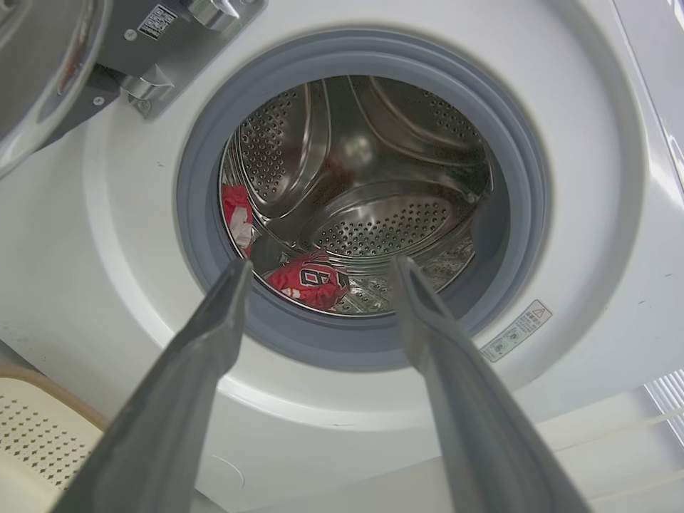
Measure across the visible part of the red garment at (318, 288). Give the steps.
Real size ≈ 9.4 cm
Edge pixels: (291, 261), (334, 305)
Size in the image = √((334 − 291)² + (305 − 261)²) = 62 px
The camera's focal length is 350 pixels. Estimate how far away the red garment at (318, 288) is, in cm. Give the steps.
Depth = focal length × real size / size in the image = 350 × 9.4 / 62 = 53.1 cm
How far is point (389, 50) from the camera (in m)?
0.268
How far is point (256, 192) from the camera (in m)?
0.754
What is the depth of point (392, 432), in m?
0.431
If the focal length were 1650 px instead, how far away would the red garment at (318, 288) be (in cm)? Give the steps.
Depth = focal length × real size / size in the image = 1650 × 9.4 / 62 = 250.2 cm
